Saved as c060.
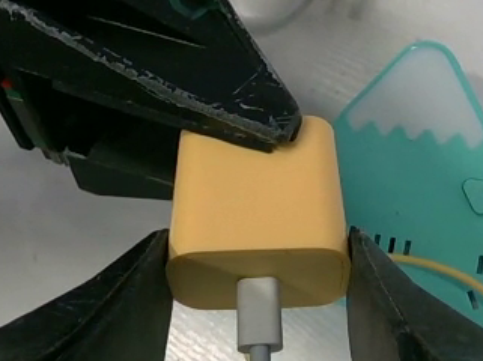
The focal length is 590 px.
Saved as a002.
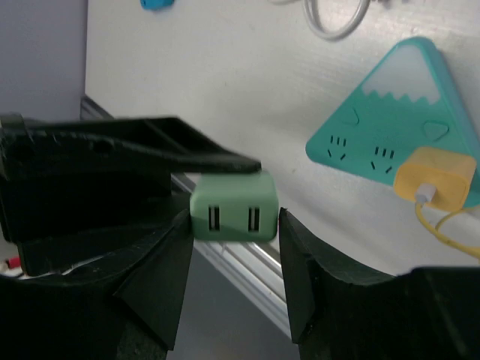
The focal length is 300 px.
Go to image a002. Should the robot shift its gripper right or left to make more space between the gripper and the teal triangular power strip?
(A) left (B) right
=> A
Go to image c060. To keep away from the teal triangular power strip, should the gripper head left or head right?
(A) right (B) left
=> B
